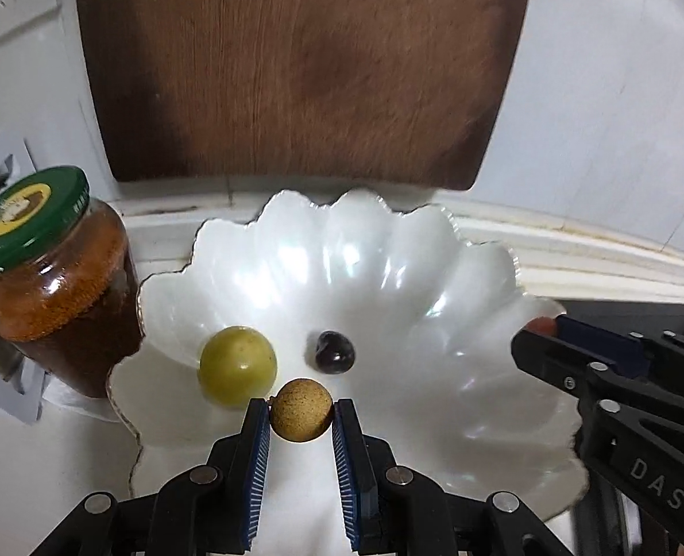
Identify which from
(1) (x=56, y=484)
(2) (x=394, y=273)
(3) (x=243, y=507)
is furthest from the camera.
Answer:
(2) (x=394, y=273)

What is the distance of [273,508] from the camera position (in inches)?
6.45

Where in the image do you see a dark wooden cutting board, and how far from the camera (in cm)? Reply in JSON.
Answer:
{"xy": [305, 56], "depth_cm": 17.7}

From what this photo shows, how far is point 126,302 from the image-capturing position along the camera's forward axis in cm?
17.6

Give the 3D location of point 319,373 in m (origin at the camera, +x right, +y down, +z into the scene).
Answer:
(-0.015, 0.065, 0.234)

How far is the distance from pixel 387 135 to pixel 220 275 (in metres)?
0.15

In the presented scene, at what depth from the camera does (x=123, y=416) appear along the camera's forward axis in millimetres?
139

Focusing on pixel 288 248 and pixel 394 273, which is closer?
pixel 288 248

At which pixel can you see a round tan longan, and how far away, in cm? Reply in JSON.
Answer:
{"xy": [302, 410], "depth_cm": 11.0}

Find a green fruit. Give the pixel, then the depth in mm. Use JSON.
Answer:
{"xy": [237, 367], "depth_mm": 187}

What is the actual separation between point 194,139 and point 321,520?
0.816 ft

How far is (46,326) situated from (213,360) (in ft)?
0.32

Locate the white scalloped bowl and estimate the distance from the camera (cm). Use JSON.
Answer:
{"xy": [420, 285], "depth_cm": 28.5}

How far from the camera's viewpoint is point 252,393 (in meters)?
0.20

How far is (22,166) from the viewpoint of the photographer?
18.2cm

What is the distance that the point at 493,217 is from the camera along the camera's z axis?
324 millimetres

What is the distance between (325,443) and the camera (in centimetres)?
20.3

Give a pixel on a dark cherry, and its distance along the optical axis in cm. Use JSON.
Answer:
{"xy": [335, 351], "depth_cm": 22.3}

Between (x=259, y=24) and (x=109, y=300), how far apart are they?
17.6cm

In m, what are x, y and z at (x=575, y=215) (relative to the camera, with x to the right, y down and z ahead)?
(0.261, -0.076, 0.328)

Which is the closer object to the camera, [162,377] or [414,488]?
[414,488]

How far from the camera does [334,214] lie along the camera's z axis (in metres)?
0.28
